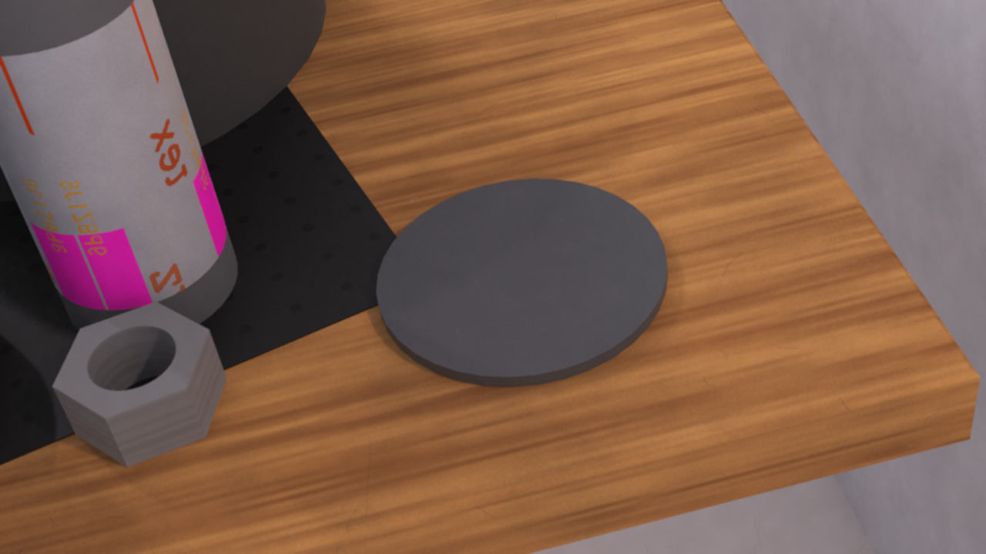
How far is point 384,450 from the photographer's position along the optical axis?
0.378 m

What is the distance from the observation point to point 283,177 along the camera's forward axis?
0.472 metres

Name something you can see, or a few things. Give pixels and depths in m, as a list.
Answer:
- coaster [522, 282]: 0.413 m

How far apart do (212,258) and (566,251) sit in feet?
0.347

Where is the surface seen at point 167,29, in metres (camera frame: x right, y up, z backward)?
(-0.106, 0.081, -0.458)

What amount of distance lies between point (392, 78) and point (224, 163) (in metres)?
0.070

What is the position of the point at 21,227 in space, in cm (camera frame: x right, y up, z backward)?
(-15.7, 1.7, -46.9)

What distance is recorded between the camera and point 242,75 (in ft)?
1.606

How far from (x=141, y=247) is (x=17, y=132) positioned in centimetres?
4.8

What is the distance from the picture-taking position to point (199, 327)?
0.391 metres

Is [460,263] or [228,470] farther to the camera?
[460,263]

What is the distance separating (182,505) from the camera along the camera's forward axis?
0.372 meters

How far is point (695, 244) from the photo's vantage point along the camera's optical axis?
42.4 centimetres

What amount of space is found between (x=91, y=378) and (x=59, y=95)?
80 millimetres

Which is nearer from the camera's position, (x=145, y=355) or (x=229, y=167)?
(x=145, y=355)

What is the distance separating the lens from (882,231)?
107.5cm

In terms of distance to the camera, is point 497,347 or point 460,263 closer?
point 497,347

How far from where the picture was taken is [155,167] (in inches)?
15.19
